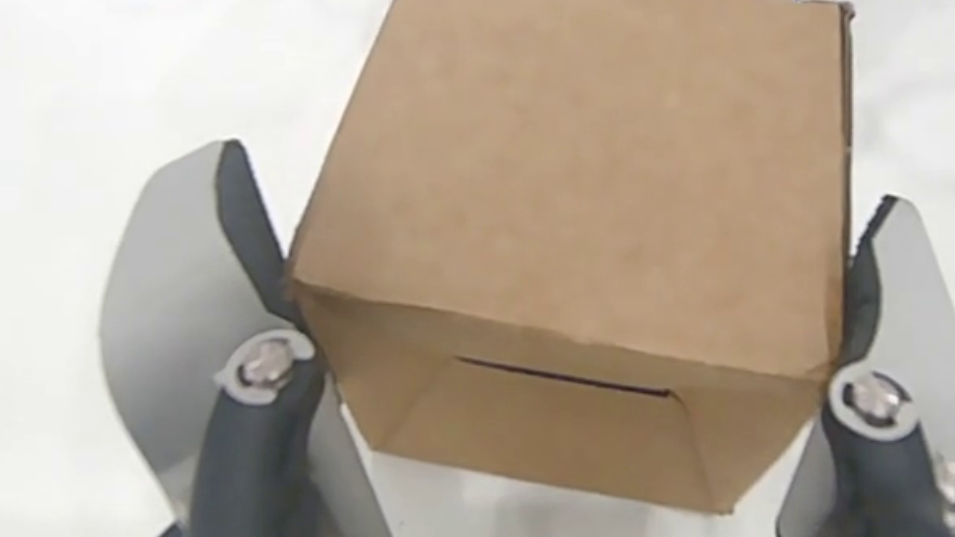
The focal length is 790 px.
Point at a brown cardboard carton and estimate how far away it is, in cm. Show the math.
Pixel: (570, 248)
Edges: (320, 175), (841, 272)
Span in pixels = sqrt((841 - 320)^2 + (272 - 175)^2) = 530 px
Physical span ≈ 7.8 cm
Depth = focal length * physical span / span in pixels = 790 * 7.8 / 530 = 11.6 cm
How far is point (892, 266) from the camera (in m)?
0.110
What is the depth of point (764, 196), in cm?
11.9
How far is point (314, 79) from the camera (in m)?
0.230
